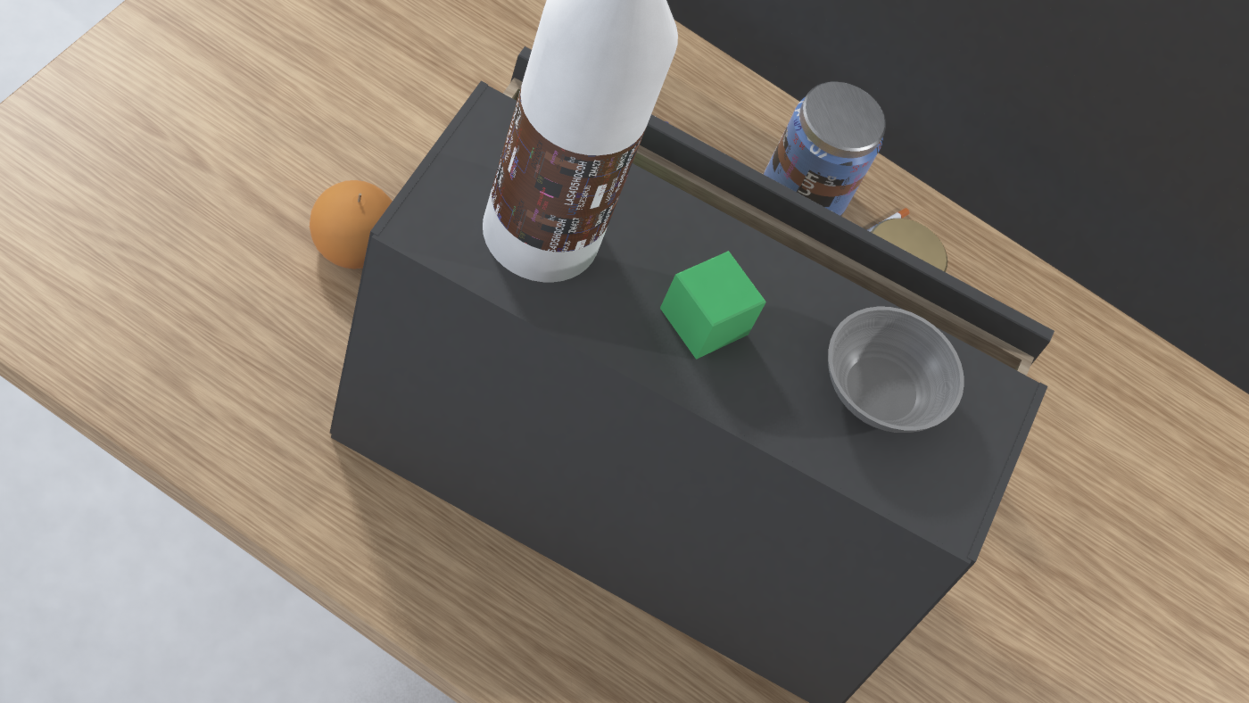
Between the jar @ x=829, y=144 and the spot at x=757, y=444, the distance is 0.5 m.
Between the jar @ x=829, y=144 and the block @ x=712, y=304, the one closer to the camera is the block.
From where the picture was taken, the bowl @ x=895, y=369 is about 1.4 m away.
